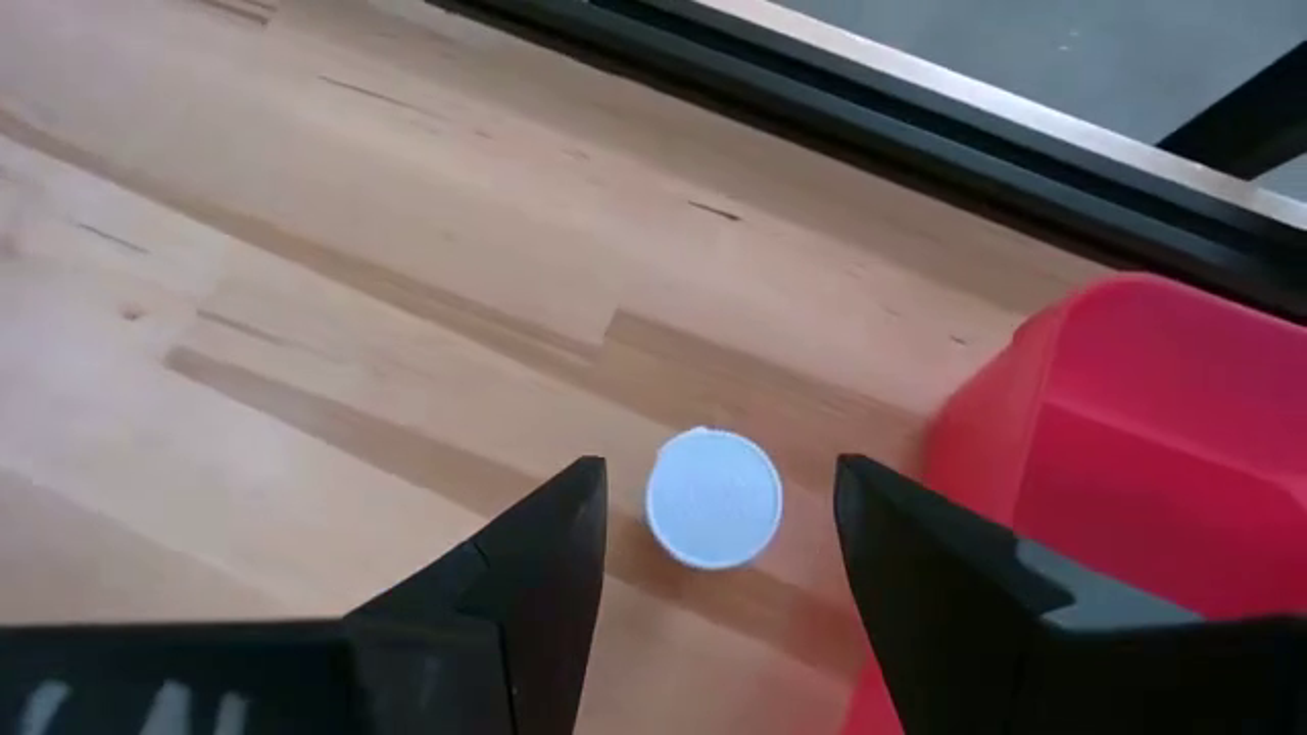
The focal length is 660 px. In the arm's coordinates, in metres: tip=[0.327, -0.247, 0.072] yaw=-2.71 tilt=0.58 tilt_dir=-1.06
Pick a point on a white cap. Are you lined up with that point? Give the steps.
White cap: pixel (715, 480)
Where the gripper would land: (727, 484)
Offset right in the picture ≈ -0.002 m
Offset up in the picture ≈ 0.001 m
Picture right, in the arm's axes = (cos(yaw), sin(yaw)) = (cos(-2.71), sin(-2.71)) = (-0.908, -0.418)
Picture up, in the arm's axes = (-sin(yaw), cos(yaw)) = (0.418, -0.908)
Move = offset right · picture right + offset up · picture up = -0.002 · (-0.908, -0.418) + 0.001 · (0.418, -0.908) = (0.002, 0.000) m
Target = tip + move = (0.327, -0.247) + (0.002, 0.000) = (0.329, -0.247) m
Distance to move = √(0.002² + 0.000²) = 0.002 m
Lined up (within 0.02 m)? 0.002 < 0.02, so yes
